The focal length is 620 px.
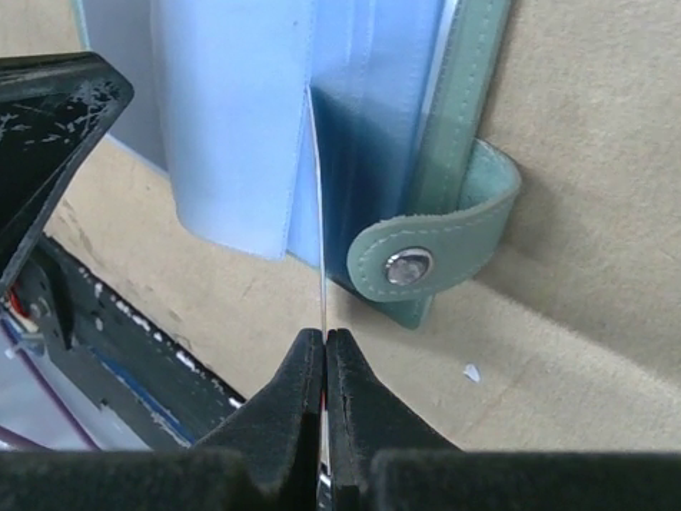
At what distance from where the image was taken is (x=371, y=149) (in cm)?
15.3

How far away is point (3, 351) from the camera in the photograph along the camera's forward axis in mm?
534

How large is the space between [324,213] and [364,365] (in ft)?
0.216

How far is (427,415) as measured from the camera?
196 mm

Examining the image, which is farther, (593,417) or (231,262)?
(231,262)

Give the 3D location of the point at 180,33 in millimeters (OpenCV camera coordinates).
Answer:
(-42, -58, 164)

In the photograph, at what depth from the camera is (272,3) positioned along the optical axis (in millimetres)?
147

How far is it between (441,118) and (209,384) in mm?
196

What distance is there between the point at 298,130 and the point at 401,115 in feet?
0.106

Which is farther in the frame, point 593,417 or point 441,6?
point 593,417

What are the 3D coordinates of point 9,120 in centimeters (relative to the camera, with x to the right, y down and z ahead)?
(-8.5, -3.4, 15.8)

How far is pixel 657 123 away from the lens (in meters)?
0.114

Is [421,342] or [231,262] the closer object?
[421,342]

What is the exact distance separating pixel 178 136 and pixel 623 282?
12.6cm

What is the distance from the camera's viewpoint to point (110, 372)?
1.207 ft

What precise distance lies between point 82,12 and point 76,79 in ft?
0.196

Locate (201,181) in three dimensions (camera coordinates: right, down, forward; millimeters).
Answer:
(-42, -22, 185)

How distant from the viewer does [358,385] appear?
104 millimetres

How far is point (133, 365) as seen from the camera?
0.349 metres

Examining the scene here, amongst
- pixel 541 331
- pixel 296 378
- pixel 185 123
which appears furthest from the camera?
pixel 185 123

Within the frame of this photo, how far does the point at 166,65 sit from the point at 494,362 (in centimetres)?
12.1

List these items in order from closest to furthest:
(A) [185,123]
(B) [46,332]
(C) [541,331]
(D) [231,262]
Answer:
(C) [541,331], (A) [185,123], (D) [231,262], (B) [46,332]

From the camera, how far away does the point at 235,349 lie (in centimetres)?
26.5
